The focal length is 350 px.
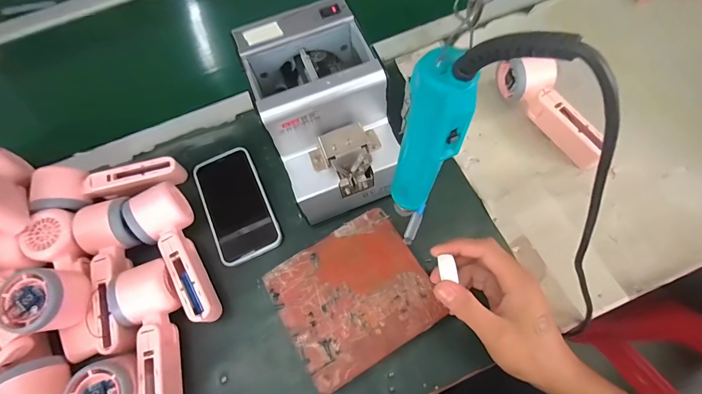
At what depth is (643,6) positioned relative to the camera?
522 mm

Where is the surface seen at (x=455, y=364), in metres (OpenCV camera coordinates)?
(0.105, 0.167, 0.351)

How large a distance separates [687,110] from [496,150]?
309mm

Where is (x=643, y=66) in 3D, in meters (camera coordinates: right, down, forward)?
(0.441, -0.197, 0.521)

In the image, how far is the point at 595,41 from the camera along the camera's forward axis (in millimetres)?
532

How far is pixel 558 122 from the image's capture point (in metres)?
0.407

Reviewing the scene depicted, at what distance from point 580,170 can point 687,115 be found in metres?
0.241

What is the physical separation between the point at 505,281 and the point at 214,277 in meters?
0.311

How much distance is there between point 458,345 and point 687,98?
0.494 metres

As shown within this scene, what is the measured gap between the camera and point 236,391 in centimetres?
37.1

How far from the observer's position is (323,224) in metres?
0.430

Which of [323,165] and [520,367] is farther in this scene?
[323,165]

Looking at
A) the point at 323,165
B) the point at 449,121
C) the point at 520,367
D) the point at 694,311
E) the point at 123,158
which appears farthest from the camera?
the point at 694,311

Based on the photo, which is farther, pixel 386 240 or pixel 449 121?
pixel 386 240

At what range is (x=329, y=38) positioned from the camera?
371mm

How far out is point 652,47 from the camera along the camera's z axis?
51.9 cm

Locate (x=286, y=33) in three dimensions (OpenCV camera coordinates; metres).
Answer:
(-0.065, -0.166, 0.356)

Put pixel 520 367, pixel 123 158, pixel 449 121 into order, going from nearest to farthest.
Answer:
pixel 449 121, pixel 520 367, pixel 123 158

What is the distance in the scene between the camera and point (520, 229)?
0.399 m

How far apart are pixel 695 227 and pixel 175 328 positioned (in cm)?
57.4

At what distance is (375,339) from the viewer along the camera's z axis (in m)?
0.332

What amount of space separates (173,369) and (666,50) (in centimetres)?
77.1

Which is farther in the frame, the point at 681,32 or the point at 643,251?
the point at 681,32
